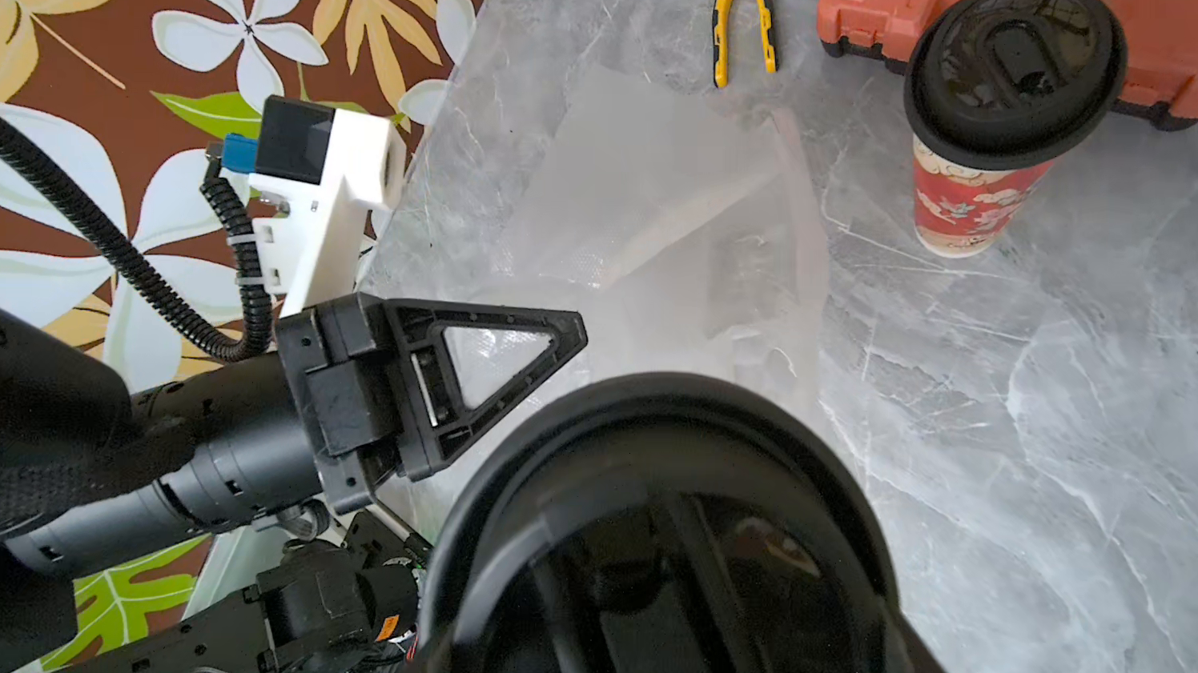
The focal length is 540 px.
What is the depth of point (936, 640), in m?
0.37
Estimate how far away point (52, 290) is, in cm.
46.2
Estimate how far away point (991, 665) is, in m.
0.35
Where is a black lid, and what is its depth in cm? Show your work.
Position in the image: (1017, 73)
Edges: (951, 7), (1078, 142)
Size in pixels = sqrt((1078 - 951)**2 + (142 - 7)**2) = 185 px
True size ~ 8.3 cm
Depth = focal length * true size / size in pixels = 540 * 8.3 / 185 = 24.2 cm
